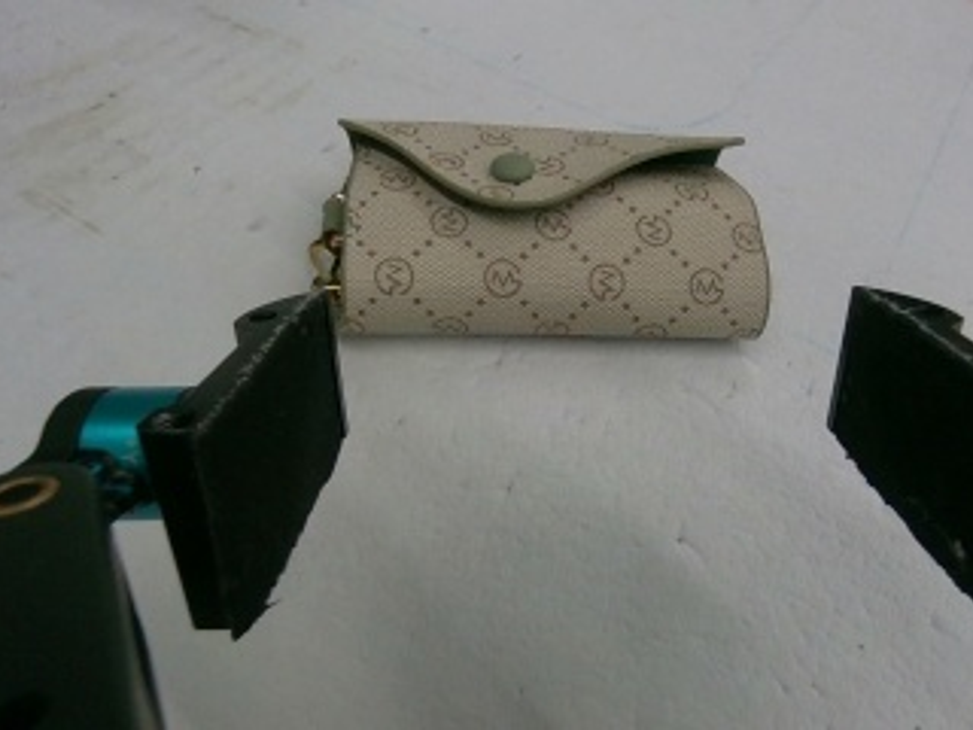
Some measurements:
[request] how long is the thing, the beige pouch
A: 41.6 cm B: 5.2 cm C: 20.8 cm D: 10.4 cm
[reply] D
